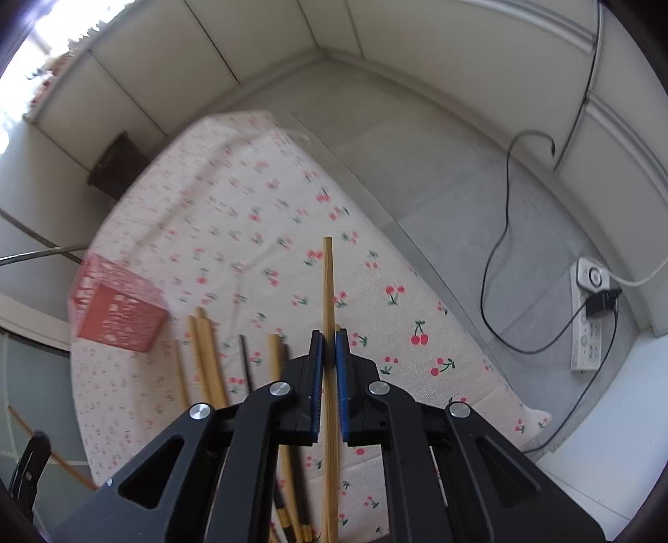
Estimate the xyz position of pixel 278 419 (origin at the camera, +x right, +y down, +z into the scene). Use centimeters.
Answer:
(-1.5, 4.2, 6.7)

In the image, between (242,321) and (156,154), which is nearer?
(242,321)

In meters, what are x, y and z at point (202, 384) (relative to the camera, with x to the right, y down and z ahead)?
(-0.118, 0.100, 0.203)

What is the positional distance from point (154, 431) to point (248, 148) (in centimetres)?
38.5

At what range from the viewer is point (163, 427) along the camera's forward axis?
0.665 feet

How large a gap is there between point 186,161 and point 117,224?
20.2cm

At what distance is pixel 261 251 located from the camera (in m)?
0.240

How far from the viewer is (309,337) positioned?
19.6cm

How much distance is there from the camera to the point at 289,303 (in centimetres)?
21.1

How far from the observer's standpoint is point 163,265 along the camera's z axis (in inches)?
11.14

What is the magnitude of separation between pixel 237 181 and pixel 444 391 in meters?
0.310

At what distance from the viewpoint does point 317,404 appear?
73 millimetres

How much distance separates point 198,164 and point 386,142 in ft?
1.550

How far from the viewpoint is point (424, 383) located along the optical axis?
15.9 cm

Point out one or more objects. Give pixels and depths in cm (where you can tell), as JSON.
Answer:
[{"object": "basket", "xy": [119, 309], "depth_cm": 19.4}, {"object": "power strip", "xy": [588, 345]}]

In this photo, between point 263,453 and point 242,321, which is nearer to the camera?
point 263,453

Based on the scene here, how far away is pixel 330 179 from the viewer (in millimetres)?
256

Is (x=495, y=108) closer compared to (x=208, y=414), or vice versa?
(x=208, y=414)
